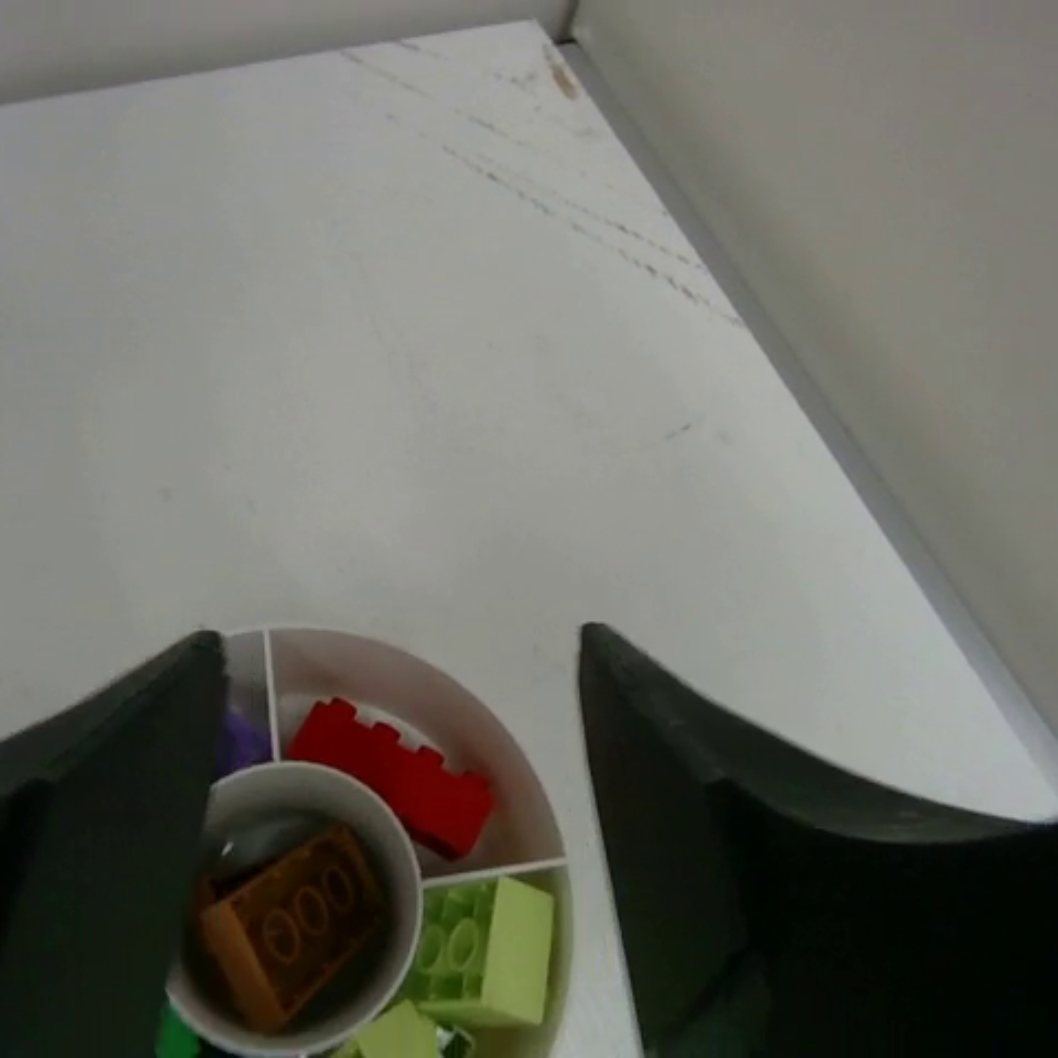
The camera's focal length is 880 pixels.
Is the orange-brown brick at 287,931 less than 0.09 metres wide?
Yep
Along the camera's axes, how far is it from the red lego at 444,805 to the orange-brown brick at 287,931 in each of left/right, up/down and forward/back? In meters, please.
left: 0.040, then down: 0.018, then back: 0.043
